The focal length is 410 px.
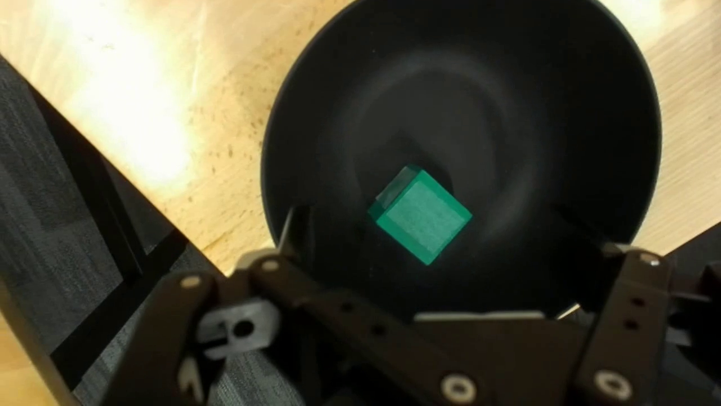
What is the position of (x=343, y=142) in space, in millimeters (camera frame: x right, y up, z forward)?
(-11, 36, 238)

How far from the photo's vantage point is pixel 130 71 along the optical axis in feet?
0.78

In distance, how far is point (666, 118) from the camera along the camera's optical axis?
243 mm

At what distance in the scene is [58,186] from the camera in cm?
106.8

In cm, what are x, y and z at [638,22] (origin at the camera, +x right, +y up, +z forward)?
(15.2, 10.0, 22.8)

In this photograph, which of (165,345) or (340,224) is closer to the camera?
(165,345)

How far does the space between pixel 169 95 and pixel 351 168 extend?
11.5 cm

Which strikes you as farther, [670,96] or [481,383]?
[670,96]

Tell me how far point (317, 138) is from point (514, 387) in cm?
17.2

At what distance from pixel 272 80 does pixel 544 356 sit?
0.669 ft

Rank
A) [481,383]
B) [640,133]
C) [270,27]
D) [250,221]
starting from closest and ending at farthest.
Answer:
[481,383], [640,133], [270,27], [250,221]

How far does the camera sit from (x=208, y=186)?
0.26 metres

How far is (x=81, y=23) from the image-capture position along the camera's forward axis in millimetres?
229

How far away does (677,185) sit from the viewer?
0.837ft

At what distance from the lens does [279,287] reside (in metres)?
0.10

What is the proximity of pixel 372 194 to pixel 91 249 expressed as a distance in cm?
116.1

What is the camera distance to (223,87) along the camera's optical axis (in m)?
0.24

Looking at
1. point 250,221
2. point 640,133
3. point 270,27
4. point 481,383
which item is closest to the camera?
point 481,383

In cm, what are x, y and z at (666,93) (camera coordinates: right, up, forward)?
(17.6, 6.4, 23.9)

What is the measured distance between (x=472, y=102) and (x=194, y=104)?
0.16 m

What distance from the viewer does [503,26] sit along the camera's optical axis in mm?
198

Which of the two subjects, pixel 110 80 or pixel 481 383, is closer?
pixel 481 383

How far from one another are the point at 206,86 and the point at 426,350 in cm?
21.6
